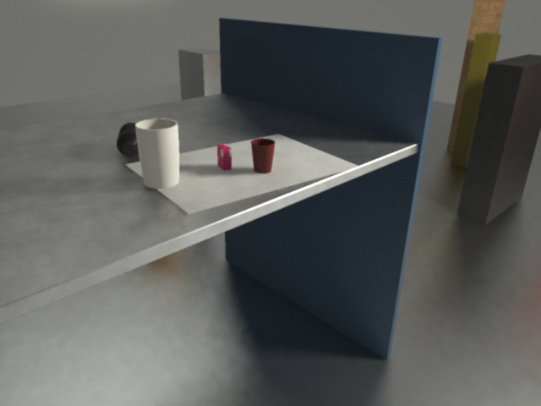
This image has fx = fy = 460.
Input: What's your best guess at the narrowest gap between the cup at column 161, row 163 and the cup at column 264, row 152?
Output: About 16.1 centimetres.
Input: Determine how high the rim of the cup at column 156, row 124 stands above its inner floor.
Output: About 12.4 centimetres.
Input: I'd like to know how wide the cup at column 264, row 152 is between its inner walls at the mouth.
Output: About 5.1 centimetres.
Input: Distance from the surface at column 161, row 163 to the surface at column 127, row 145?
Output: About 20.2 centimetres.
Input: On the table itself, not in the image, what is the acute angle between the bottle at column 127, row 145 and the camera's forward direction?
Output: About 13°.
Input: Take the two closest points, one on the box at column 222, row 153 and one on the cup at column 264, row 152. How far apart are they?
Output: About 4.6 centimetres.
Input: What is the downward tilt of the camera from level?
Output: About 25°.
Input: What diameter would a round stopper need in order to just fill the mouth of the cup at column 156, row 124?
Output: About 7.8 centimetres.
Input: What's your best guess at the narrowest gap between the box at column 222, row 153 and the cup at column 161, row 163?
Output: About 10.4 centimetres.
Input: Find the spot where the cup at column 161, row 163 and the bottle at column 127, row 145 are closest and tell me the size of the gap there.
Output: About 11.8 centimetres.
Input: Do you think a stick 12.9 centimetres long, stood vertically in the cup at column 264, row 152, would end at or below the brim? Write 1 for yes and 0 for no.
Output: 0
